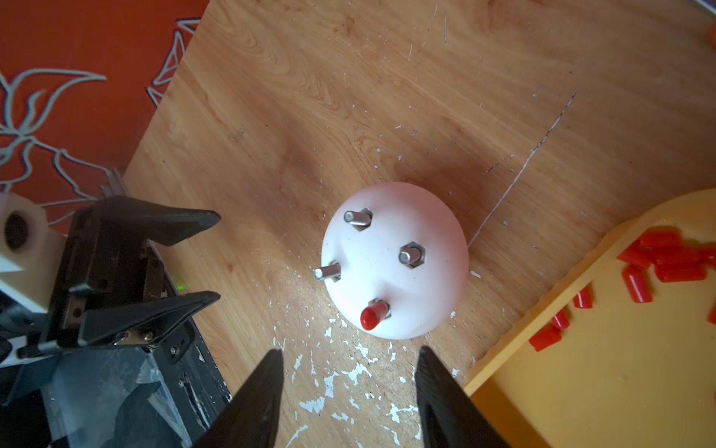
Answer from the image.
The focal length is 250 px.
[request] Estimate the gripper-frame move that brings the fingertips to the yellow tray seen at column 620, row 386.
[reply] 20.9 centimeters to the right; 10.8 centimeters down; 5.9 centimeters forward
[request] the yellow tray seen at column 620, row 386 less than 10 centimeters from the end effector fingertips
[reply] nope
